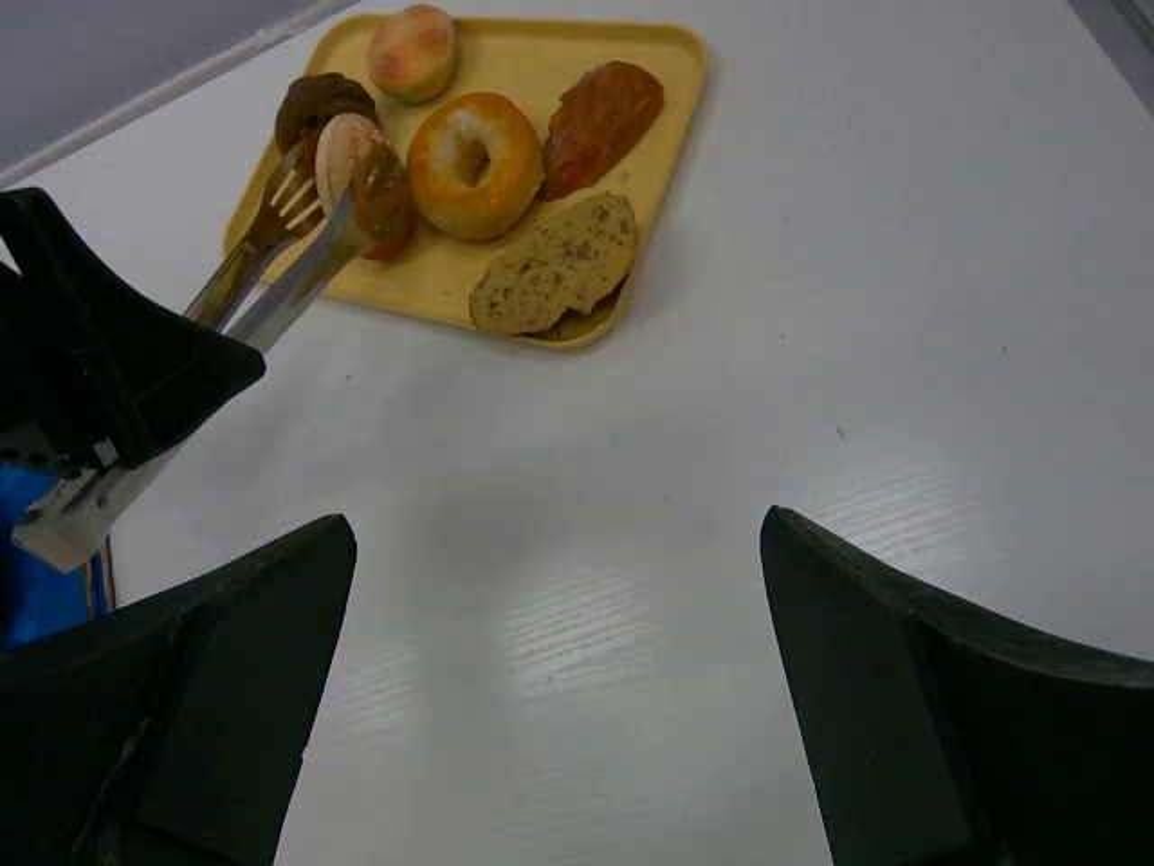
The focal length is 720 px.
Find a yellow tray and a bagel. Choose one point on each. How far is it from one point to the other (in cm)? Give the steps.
Yellow tray: at (527, 62), depth ~ 47.1 cm
Bagel: at (475, 152), depth ~ 42.4 cm
Difference in the image plane ~ 8.4 cm
Depth difference = 47.1 - 42.4 = 4.7 cm
Total distance = sqrt(difference in the image plane**2 + depth difference**2) = sqrt(8.4**2 + 4.7**2) = 9.6 cm
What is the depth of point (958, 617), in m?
0.085
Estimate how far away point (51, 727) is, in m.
0.068
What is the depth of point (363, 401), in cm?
43.4
